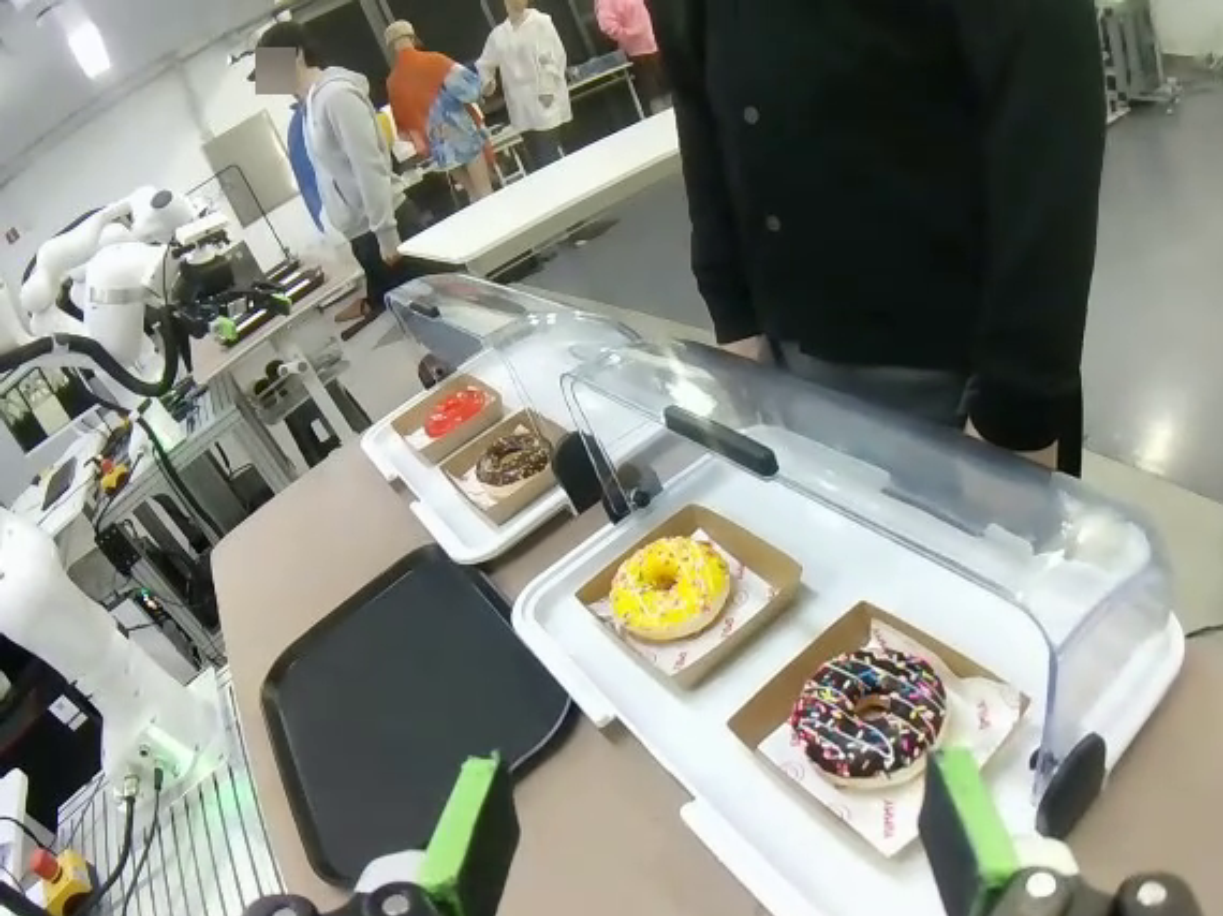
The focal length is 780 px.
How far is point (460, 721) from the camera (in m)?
0.633
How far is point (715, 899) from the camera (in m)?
0.417
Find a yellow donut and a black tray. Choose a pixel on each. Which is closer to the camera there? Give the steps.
Yellow donut: pixel (670, 588), depth ≈ 58.6 cm
Black tray: pixel (417, 681), depth ≈ 69.7 cm
Comparison: 58.6 < 69.7
Answer: yellow donut
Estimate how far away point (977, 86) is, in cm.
40.9
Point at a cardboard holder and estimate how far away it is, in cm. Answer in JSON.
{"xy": [779, 569], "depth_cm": 55.4}
